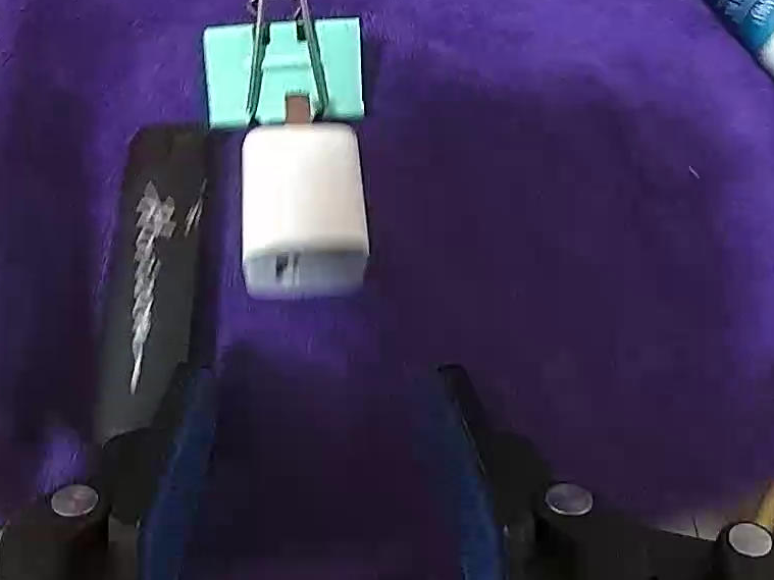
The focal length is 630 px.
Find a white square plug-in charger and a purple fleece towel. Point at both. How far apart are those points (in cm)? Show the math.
White square plug-in charger: pixel (303, 215), depth ≈ 12.8 cm
Purple fleece towel: pixel (535, 147), depth ≈ 17.0 cm
Offset across the image ≈ 6.8 cm
Depth offset = 17.0 - 12.8 = 4.2 cm
Straight-line distance = sqrt(offset across the image^2 + depth offset^2) = sqrt(6.8^2 + 4.2^2) = 8.0 cm
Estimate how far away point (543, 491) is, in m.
0.078
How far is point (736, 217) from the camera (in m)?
0.163
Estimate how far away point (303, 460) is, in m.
0.129
